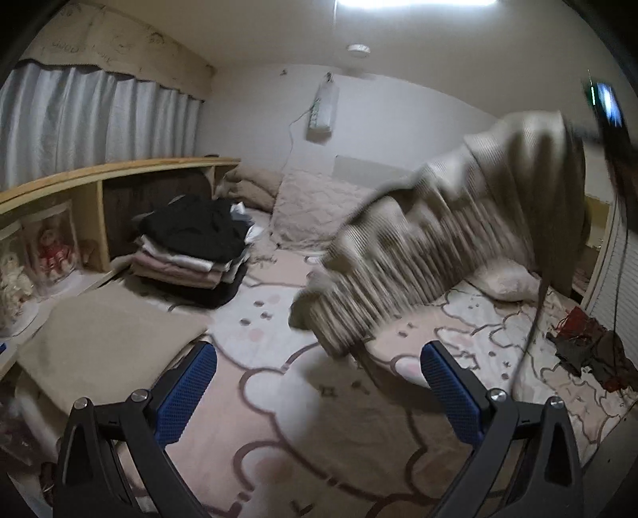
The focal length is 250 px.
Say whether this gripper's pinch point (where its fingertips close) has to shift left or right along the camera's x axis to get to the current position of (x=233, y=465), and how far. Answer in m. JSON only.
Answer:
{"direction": "left", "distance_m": 0.101}

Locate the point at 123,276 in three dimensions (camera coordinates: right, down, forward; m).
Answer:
(-0.526, 0.011, 0.512)

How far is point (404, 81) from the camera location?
41.12 inches

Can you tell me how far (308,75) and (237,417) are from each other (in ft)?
5.08

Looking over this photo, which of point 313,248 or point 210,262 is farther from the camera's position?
point 313,248

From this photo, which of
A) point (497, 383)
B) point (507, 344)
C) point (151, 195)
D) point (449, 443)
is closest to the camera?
point (449, 443)

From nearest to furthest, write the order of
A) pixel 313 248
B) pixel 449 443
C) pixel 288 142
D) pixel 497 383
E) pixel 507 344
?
1. pixel 449 443
2. pixel 497 383
3. pixel 507 344
4. pixel 313 248
5. pixel 288 142

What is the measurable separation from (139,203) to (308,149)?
3.159 ft

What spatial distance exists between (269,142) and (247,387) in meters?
1.30

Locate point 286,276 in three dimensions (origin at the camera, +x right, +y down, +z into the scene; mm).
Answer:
(-94, 12, 750)

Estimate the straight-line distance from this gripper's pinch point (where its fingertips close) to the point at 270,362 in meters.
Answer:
0.32

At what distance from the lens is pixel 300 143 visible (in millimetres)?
1244

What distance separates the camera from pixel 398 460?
0.834 ft

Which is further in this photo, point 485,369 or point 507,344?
point 507,344

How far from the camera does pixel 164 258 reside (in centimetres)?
47.4

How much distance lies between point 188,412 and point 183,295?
1.725 ft

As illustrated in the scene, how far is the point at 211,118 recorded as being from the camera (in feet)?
3.86

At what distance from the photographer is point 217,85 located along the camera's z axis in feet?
3.56

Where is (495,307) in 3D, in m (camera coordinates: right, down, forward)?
(0.664, 0.129, 0.722)

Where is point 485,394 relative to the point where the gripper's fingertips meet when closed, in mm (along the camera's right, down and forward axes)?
(60, 8, -68)

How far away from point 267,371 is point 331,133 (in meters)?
1.27

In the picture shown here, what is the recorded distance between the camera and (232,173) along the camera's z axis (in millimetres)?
1050

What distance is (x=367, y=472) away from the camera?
0.24m

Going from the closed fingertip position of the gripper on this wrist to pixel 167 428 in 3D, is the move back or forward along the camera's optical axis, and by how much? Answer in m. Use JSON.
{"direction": "back", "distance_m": 0.071}

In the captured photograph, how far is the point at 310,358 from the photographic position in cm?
44.5

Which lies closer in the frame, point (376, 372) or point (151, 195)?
point (376, 372)

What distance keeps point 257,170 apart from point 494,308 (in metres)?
1.18
